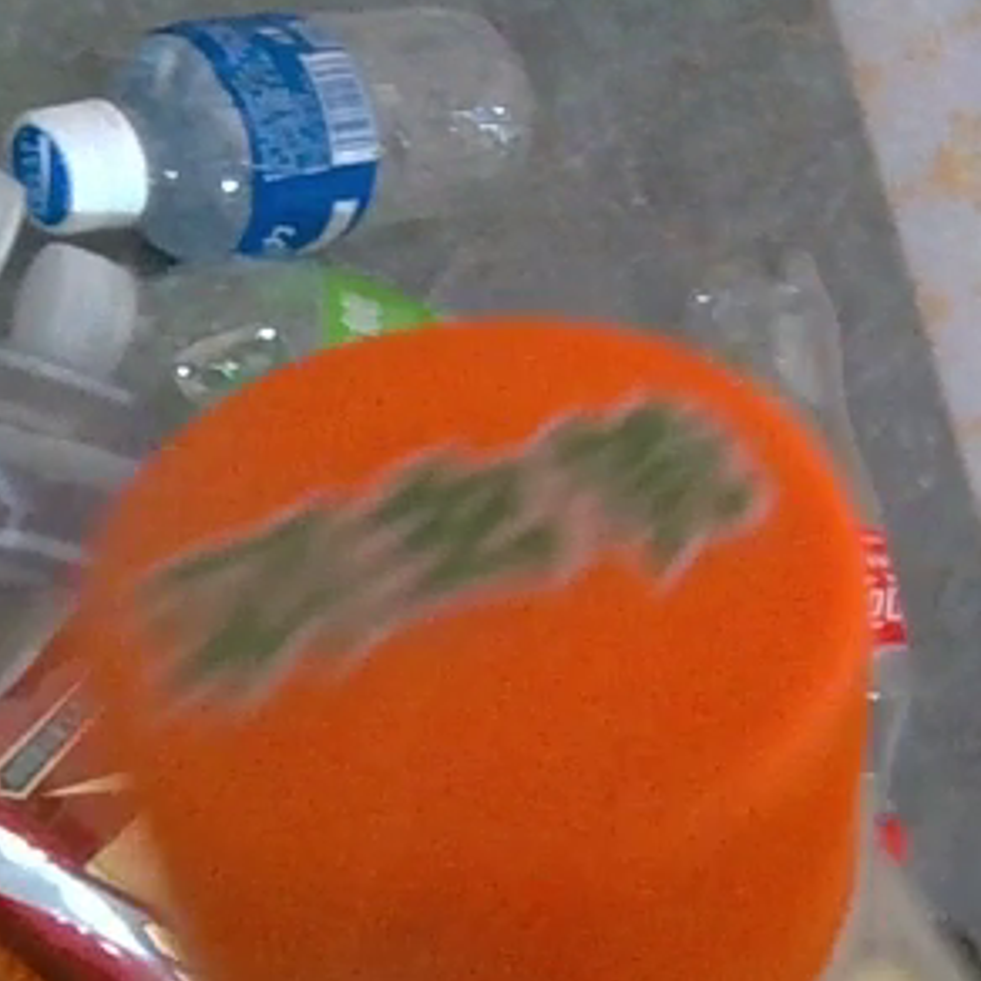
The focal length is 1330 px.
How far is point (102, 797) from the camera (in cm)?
26.4
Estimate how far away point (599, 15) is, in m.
0.565
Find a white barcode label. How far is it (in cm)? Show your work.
Location: (344, 99)
Opposite edges: (328, 51), (361, 164)
Apparent size = √((361 - 328)² + (164 - 51)²) = 118 px
True size ≈ 3.0 cm
Distance = focal length × true size / apparent size = 1330 × 3.0 / 118 = 33.8 cm
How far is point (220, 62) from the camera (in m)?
0.336
